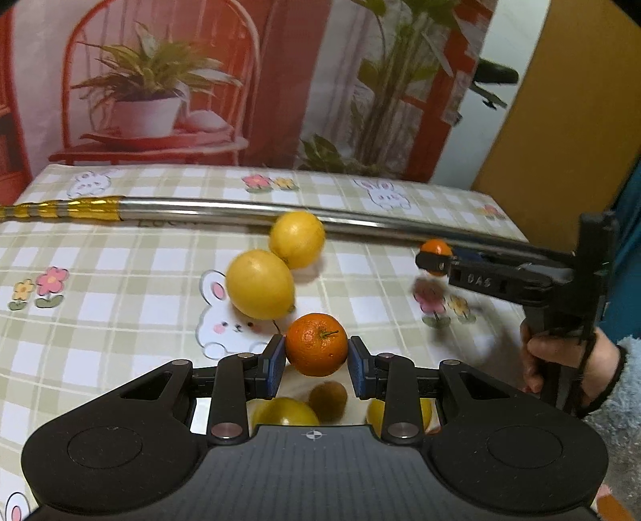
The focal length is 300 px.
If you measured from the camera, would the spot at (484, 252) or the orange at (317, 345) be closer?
the orange at (317, 345)
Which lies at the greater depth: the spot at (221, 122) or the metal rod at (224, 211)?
the spot at (221, 122)
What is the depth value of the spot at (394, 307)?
30.4 cm
